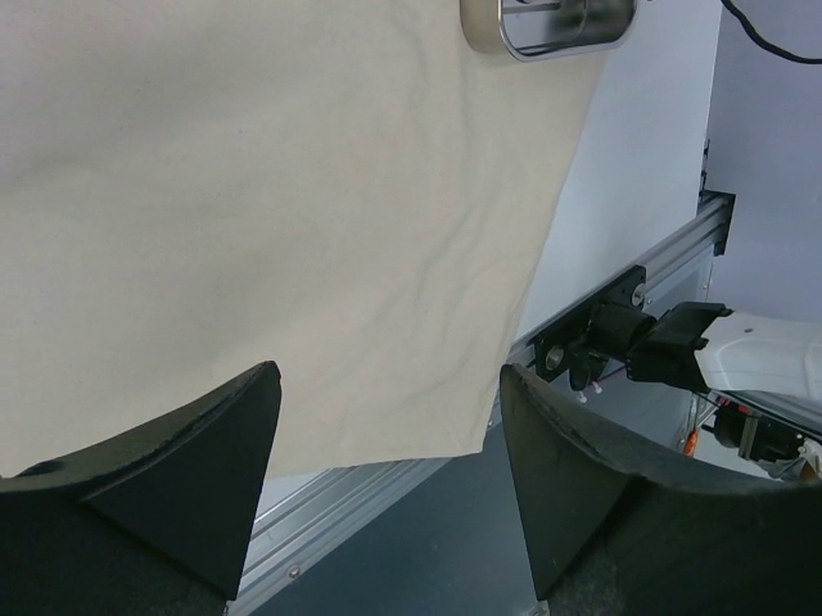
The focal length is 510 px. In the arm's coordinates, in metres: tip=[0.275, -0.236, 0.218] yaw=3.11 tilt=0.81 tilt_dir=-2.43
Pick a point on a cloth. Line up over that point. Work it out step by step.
Cloth: pixel (312, 186)
Where the gripper would land: (199, 242)
Offset right in the picture: about 0.075 m
Offset up in the picture: about 0.026 m
Picture right, in the arm's axes = (cos(yaw), sin(yaw)) = (cos(3.11), sin(3.11)) = (-1.000, 0.032)
Picture up, in the arm's axes = (-sin(yaw), cos(yaw)) = (-0.032, -1.000)
Move = offset right * picture right + offset up * picture up = 0.075 * (-1.000, 0.032) + 0.026 * (-0.032, -1.000) = (-0.076, -0.024) m
Target = tip + move = (0.275, -0.236) + (-0.076, -0.024) = (0.199, -0.260) m
Length of the move = sqrt((-0.076)^2 + (-0.024)^2) = 0.080 m
Lined up to begin with (within 0.02 m)? 0.080 >= 0.02, so no
